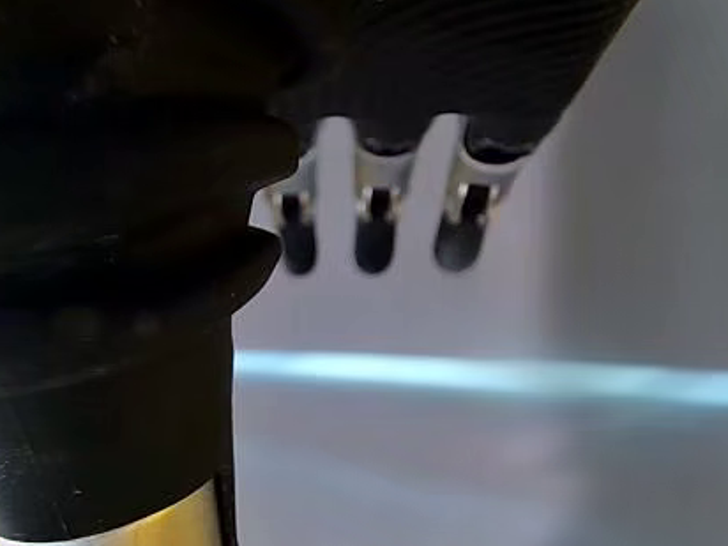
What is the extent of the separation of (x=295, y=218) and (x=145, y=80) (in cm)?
15.0

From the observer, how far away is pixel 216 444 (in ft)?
0.222

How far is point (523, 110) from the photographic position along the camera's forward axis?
10.7 cm

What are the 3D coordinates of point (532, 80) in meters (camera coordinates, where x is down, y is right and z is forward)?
(-0.030, 0.026, 0.091)

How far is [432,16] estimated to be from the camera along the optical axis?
73 millimetres

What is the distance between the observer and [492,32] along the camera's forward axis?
7.8 cm

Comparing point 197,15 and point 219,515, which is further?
point 219,515

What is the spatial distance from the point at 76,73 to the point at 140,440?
39 mm

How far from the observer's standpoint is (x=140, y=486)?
6.0 centimetres

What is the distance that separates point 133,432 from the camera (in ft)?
0.189

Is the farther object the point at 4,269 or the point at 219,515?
the point at 219,515

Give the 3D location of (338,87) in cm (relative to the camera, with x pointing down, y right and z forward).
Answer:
(-3.1, -0.5, 9.4)

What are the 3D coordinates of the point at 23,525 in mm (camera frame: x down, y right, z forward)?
(31, -41, 58)

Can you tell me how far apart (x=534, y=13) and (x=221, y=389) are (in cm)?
6.2

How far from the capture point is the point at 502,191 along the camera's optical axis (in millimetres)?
165

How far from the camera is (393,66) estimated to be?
0.088 metres

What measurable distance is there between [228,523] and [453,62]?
0.253ft

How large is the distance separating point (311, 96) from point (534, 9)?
0.030 m

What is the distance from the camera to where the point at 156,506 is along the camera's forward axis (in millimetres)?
63

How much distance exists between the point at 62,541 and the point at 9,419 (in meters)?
0.019
